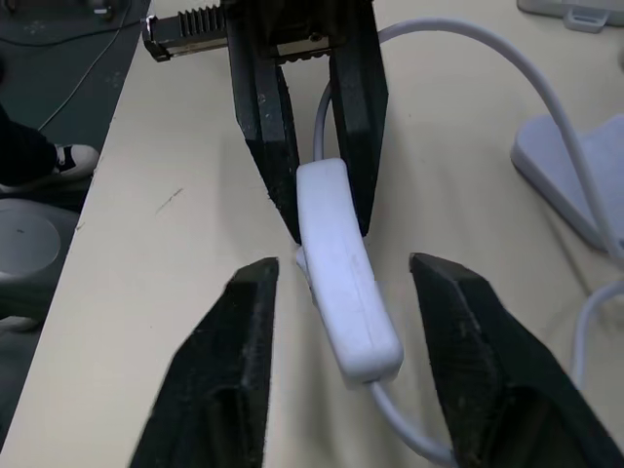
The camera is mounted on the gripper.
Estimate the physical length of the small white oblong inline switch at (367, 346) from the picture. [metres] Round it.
Looks like 0.06 metres.
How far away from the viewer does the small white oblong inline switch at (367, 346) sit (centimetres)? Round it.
The depth is 8 centimetres.
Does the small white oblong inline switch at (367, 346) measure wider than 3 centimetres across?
No
